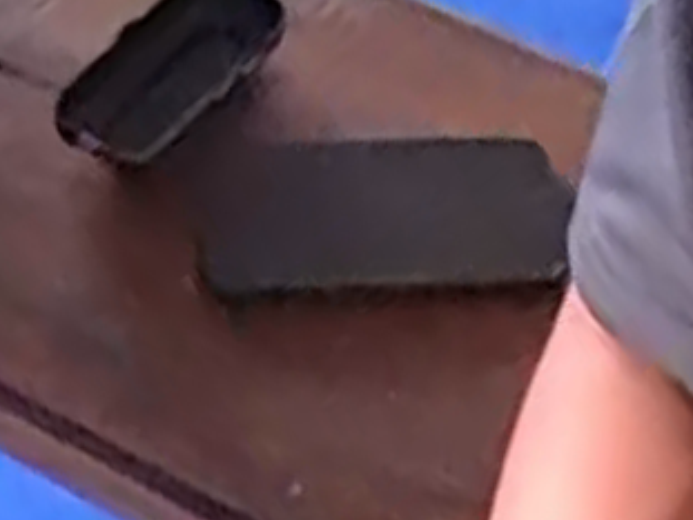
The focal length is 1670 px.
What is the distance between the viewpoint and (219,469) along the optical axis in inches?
24.63

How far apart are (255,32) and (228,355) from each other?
0.482 feet

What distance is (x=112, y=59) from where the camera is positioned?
2.281 ft

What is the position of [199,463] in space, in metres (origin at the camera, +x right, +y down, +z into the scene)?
(-0.056, 0.077, 0.630)

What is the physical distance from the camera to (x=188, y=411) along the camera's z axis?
650mm

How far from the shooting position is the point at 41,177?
26.69 inches

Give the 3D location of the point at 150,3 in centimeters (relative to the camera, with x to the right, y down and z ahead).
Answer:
(-8.5, -11.1, 72.2)

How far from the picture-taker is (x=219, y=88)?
2.290 feet

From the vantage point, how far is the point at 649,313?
398 mm

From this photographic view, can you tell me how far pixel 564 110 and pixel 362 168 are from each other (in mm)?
88

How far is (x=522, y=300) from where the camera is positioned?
0.679m

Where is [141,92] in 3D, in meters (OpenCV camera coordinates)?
(-0.085, -0.069, 0.688)

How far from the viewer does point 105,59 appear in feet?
2.283

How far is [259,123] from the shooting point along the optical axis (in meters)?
0.700
